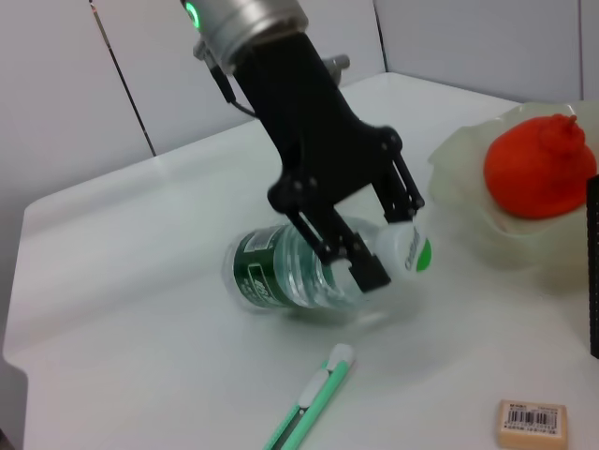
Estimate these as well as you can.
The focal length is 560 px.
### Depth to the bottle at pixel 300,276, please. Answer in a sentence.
I'd say 35.9cm.

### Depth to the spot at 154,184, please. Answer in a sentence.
I'd say 75.4cm.

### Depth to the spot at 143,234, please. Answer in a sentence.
I'd say 62.0cm.

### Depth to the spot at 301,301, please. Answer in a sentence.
I'd say 37.0cm.

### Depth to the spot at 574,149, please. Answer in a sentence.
I'd say 42.3cm.

